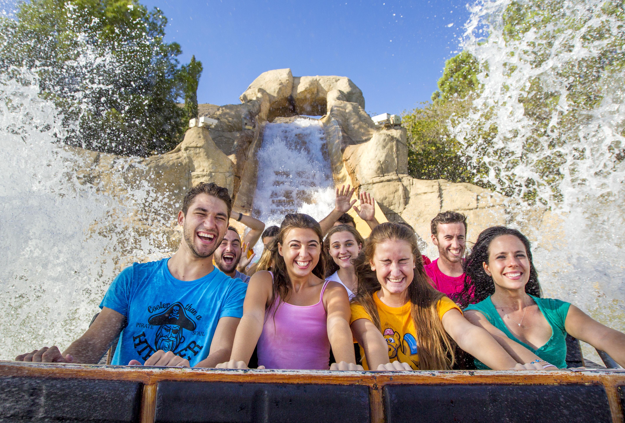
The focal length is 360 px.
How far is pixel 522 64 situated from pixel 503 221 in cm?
771

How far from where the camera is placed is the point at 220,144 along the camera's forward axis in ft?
37.4

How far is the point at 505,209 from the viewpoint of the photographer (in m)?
7.25

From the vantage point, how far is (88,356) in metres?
1.57

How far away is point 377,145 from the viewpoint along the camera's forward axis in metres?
9.34

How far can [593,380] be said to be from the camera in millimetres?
788

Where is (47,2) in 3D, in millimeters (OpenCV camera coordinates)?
(-9450, -7432, 12773)

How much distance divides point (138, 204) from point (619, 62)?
11.3 meters

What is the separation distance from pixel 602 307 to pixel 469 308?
3.24 metres

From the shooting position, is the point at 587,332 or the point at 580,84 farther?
the point at 580,84

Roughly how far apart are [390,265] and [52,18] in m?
16.2

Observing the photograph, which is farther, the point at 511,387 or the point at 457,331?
the point at 457,331

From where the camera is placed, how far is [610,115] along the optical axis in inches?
289

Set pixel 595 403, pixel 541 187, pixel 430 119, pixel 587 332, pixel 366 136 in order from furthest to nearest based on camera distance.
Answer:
1. pixel 430 119
2. pixel 366 136
3. pixel 541 187
4. pixel 587 332
5. pixel 595 403

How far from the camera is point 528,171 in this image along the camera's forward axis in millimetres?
11250

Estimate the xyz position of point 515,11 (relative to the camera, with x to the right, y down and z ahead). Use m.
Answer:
(6.93, -6.83, 12.24)

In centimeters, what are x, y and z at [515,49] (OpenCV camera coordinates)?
(663, -527, 1170)

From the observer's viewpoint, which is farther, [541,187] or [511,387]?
[541,187]

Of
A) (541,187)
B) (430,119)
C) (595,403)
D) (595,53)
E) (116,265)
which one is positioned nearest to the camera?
(595,403)

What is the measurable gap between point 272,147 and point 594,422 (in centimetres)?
1196

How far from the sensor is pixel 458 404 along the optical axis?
0.78 m

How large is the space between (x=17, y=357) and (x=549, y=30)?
44.0ft

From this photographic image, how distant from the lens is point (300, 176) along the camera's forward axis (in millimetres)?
10555
